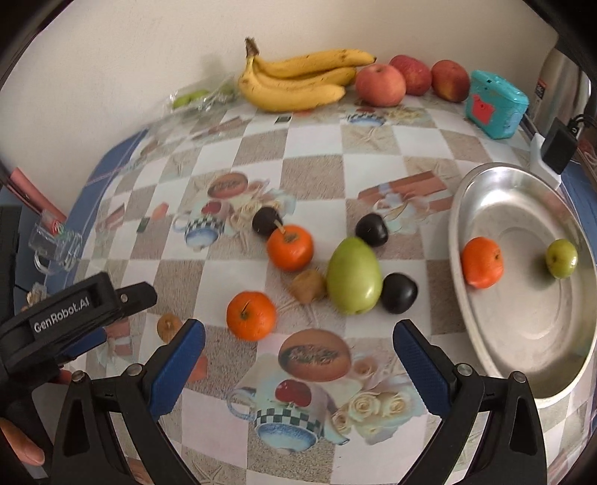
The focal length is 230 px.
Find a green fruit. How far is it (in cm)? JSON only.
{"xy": [355, 282], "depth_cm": 13.8}
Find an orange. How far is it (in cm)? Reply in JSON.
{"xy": [481, 260], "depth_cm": 12.5}
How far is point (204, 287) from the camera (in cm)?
19.9
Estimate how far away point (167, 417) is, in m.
0.149
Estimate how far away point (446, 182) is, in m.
0.190
